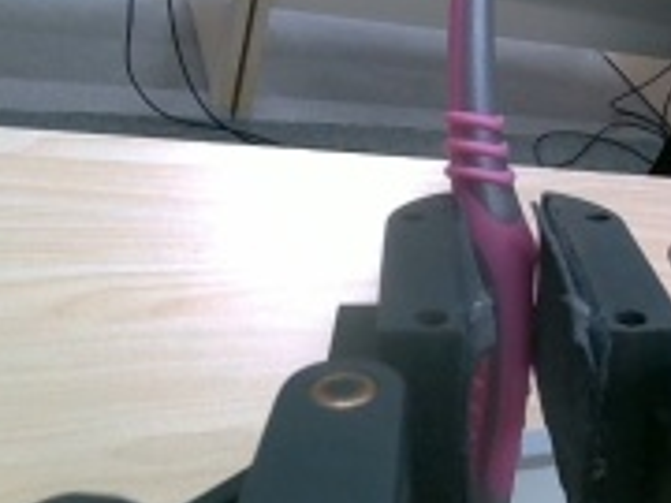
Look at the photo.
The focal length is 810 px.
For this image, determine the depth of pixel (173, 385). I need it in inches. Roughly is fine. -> 11 inches
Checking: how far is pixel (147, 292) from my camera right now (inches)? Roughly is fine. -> 12 inches
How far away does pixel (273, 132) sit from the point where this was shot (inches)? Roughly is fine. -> 62 inches
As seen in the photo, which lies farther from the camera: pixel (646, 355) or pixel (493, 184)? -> pixel (493, 184)
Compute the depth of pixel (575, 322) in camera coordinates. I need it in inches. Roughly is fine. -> 3 inches
